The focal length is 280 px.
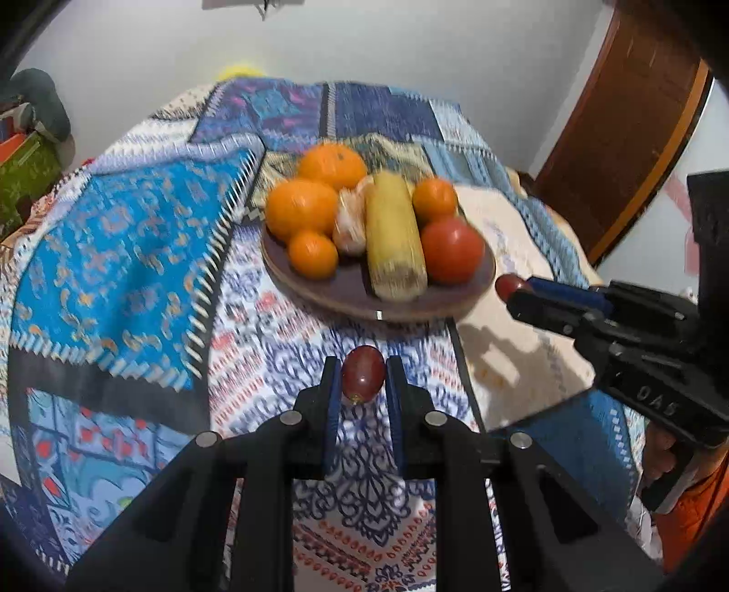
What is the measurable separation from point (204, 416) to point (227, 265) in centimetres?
11.1

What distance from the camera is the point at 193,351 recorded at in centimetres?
14.9

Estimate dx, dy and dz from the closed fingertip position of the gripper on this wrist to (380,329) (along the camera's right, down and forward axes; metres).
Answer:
(0.010, -0.010, 0.061)

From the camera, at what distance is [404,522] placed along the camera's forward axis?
4.51 inches

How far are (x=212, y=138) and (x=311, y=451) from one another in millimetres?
382

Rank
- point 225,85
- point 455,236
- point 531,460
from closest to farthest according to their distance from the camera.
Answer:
1. point 531,460
2. point 455,236
3. point 225,85

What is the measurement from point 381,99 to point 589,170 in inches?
72.16

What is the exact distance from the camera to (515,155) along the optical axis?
1.70 metres

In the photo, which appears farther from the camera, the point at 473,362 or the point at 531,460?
the point at 473,362

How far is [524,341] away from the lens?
8.32 inches

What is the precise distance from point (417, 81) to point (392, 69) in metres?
0.15

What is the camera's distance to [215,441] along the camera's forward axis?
0.06m

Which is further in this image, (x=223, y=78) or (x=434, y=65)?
(x=434, y=65)

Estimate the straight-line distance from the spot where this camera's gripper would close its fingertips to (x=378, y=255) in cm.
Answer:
7.2

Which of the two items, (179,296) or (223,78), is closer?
(179,296)

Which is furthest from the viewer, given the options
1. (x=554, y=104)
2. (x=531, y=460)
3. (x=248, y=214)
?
(x=554, y=104)

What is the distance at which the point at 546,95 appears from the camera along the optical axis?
4.096 ft

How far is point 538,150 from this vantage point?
1.71 meters

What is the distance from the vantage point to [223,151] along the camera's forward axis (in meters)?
0.28

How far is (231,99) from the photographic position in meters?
0.32

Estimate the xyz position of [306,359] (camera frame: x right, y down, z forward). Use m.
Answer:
(-0.036, 0.040, 0.164)

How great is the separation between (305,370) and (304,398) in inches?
2.87

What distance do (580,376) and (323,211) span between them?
0.28m

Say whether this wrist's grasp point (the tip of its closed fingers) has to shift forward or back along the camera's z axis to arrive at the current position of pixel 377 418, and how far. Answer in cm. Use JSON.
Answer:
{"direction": "forward", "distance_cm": 2.3}

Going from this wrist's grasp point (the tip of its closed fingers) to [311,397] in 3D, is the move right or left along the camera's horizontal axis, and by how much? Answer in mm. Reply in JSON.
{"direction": "left", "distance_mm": 18}

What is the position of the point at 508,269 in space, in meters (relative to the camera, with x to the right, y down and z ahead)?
(0.147, -0.025, 0.261)

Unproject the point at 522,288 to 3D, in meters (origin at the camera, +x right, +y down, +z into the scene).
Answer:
(0.088, -0.003, 0.140)
